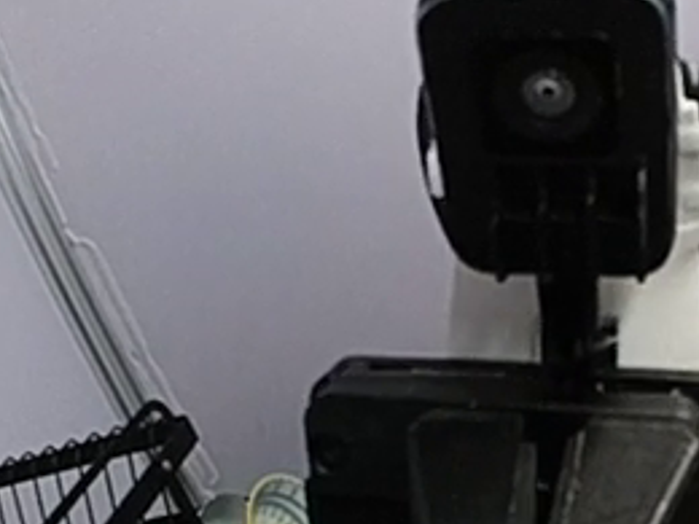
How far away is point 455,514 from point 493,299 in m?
0.055

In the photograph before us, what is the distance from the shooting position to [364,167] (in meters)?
0.812

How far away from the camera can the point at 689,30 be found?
0.672m

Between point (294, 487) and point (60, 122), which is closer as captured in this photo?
point (294, 487)

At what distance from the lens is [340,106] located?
798 mm

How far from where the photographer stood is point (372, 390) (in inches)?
6.27

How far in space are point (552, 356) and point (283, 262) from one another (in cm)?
72.1

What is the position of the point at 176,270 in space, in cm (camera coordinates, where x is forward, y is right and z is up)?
(92.7, -17.8, -0.6)

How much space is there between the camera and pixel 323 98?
2.625 feet

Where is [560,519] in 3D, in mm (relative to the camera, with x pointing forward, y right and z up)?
(123, 30, -37)

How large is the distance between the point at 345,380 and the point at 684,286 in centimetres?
6.9

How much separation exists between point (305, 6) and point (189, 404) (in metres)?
0.458

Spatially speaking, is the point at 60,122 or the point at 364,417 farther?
the point at 60,122

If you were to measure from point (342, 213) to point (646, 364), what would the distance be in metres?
0.674

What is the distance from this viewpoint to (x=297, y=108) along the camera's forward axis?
0.813 m

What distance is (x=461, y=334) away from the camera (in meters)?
0.181

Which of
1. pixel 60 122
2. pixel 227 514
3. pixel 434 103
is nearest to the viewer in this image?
pixel 434 103

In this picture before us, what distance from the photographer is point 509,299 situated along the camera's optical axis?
0.172 meters

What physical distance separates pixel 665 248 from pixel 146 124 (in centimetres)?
79.1

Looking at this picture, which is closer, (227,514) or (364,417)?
(364,417)

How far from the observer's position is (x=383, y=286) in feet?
2.790

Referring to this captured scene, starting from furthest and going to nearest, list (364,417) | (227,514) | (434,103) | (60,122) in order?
(60,122), (227,514), (364,417), (434,103)

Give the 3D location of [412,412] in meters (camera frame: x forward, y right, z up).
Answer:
(0.155, 0.011, -0.026)
